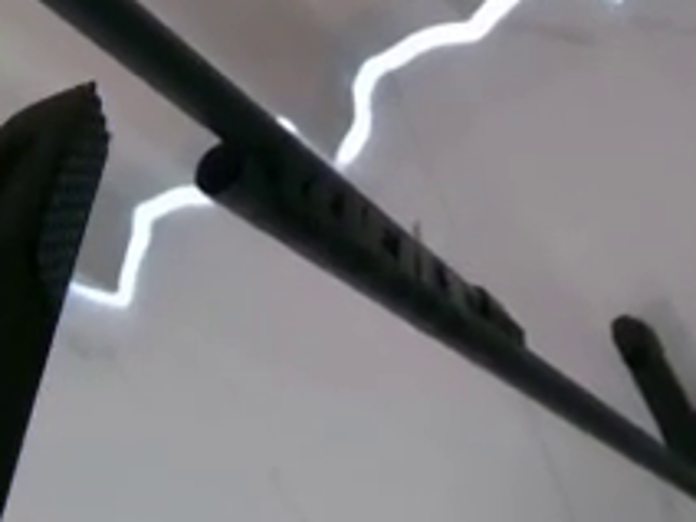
The picture puts the point at 198,435 at a depth of 1.38 m.
The distance from the camera to the point at 402,261 is 0.53 m.
The real-world distance between the point at 402,261 and the point at 638,310 is approximately 0.66 m.
